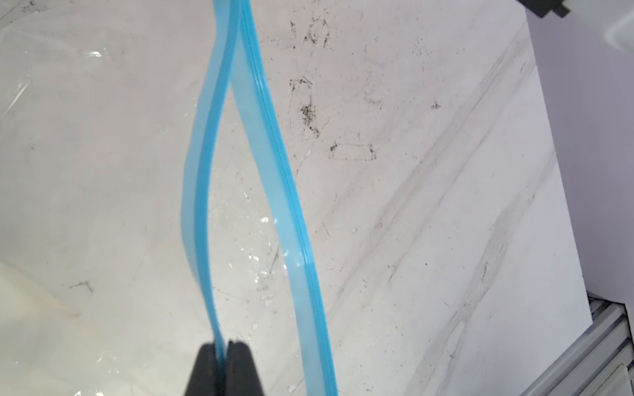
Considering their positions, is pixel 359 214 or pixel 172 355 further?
pixel 359 214

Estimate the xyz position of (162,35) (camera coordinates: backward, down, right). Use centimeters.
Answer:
(-26.2, -10.6, -10.7)

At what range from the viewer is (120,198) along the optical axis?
0.25 m

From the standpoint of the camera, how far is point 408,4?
1.357 ft

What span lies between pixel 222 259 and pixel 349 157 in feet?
0.46

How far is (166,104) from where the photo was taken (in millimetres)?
267

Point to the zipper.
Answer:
[197,166]

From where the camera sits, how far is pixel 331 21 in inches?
13.98

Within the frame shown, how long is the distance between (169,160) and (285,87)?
113mm

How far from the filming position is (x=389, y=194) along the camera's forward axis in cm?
40.2

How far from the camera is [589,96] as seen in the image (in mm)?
585

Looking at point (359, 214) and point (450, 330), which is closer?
point (359, 214)

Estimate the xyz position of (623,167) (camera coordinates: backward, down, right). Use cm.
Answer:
(-59.9, -4.3, 36.4)

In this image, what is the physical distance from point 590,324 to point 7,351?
642mm

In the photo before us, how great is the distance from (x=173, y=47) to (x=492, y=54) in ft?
1.23

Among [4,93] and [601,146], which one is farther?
[601,146]

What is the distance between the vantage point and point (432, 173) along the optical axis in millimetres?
438

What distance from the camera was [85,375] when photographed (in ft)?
0.80
